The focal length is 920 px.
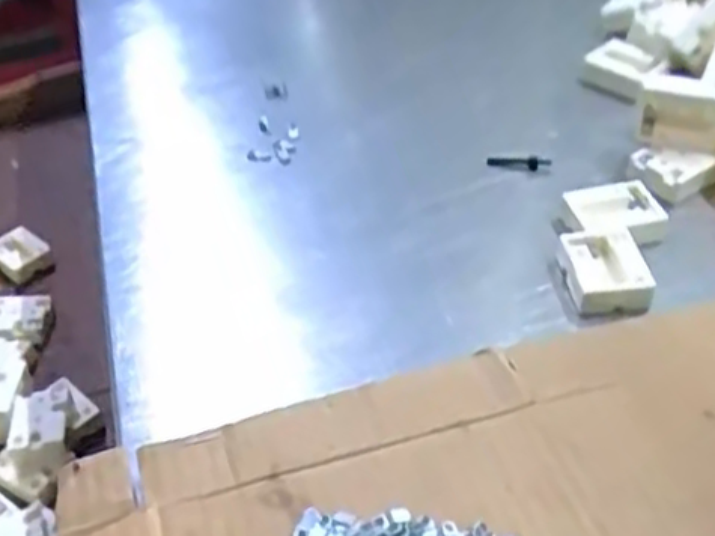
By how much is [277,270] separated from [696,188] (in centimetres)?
18.8

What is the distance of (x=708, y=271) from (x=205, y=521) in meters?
0.263

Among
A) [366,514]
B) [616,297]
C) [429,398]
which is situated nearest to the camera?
[366,514]

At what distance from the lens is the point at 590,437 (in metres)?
0.309

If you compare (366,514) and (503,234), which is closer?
(366,514)

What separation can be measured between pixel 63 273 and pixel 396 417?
330 millimetres

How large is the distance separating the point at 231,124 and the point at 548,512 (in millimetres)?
269

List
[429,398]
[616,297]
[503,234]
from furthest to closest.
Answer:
[503,234]
[616,297]
[429,398]

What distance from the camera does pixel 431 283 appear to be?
377 mm

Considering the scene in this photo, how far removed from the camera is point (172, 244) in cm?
40.2

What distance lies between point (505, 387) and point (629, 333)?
0.058 meters

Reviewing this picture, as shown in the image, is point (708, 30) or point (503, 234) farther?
point (708, 30)

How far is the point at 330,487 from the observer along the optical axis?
0.294 meters

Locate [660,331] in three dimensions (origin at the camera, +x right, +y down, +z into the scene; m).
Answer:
(0.111, 0.023, 0.344)

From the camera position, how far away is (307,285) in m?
0.372

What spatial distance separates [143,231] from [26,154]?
1.083 feet

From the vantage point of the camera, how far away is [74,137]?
26.71 inches

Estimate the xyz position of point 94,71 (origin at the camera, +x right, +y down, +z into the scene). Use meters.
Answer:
(-0.150, -0.112, 0.520)

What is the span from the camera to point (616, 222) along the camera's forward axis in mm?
383

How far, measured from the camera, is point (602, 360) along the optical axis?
33.6cm

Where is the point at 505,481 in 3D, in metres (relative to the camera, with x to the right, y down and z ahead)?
(0.046, 0.067, 0.291)

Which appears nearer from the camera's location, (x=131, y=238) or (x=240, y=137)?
(x=131, y=238)

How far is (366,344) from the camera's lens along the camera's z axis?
13.68 inches
